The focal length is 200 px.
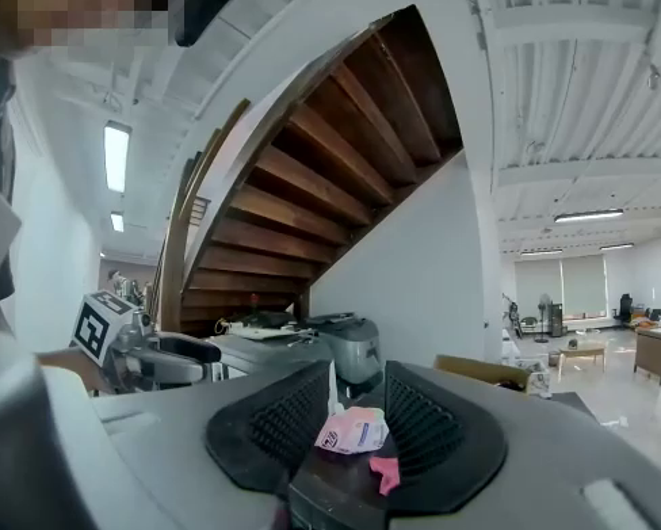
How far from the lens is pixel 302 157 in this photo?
1.126 meters

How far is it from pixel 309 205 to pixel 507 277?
17.027 feet

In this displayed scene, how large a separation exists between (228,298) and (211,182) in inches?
41.54

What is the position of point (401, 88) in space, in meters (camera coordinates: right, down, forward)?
(0.353, -0.954, 0.848)

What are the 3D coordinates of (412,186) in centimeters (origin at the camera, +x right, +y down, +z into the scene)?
(69.3, -68.3, 159.5)

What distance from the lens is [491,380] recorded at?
831 millimetres

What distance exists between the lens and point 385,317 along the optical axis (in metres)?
1.705

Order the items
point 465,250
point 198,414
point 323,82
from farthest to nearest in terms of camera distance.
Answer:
point 465,250 → point 323,82 → point 198,414

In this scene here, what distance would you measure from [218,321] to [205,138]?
5.001ft

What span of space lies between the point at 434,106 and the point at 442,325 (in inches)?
64.01

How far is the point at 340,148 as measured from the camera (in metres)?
1.098

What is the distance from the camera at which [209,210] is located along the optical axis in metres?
1.147

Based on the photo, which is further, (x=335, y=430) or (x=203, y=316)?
(x=203, y=316)

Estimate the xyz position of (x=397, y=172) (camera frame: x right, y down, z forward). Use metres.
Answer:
(0.507, -0.721, 1.443)

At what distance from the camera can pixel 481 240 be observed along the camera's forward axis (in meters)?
1.306

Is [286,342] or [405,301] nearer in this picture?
[286,342]

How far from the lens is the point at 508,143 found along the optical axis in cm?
122.8

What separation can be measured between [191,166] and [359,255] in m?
1.675

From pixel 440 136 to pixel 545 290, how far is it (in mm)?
4839

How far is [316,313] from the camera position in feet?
7.086

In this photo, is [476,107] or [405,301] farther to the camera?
[405,301]

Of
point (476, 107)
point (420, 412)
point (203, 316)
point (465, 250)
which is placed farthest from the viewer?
point (203, 316)

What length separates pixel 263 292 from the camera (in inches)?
77.30
